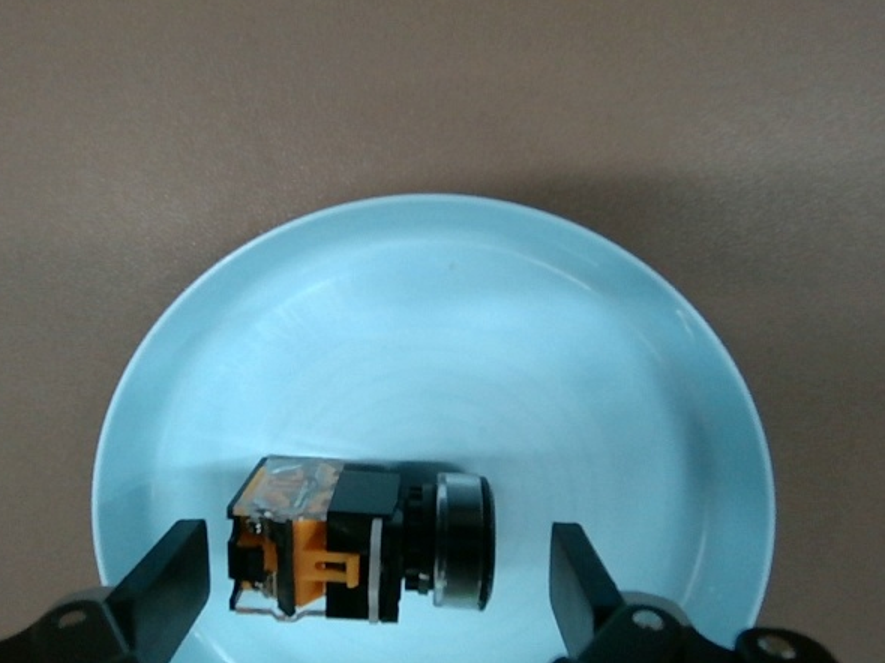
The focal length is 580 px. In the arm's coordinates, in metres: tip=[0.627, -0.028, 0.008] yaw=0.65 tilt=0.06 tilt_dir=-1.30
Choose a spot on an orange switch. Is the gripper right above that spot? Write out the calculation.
Orange switch: pixel (363, 542)
Where the gripper would land: (379, 554)
Gap right in the image ≈ -0.001 m
Gap up in the image ≈ 0.015 m
Image right, in the arm's axes = (cos(yaw), sin(yaw)) = (cos(0.65), sin(0.65)) = (0.796, 0.605)
Image up, in the arm's axes = (-sin(yaw), cos(yaw)) = (-0.605, 0.796)
Move = gap right × image right + gap up × image up = -0.001 × (0.796, 0.605) + 0.015 × (-0.605, 0.796) = (-0.010, 0.011) m
Goal = tip + move = (0.627, -0.028) + (-0.010, 0.011) = (0.617, -0.017) m
Distance to move = √((-0.010)² + 0.011²) = 0.015 m
Lined up (within 0.02 m)? 0.015 < 0.02, so yes
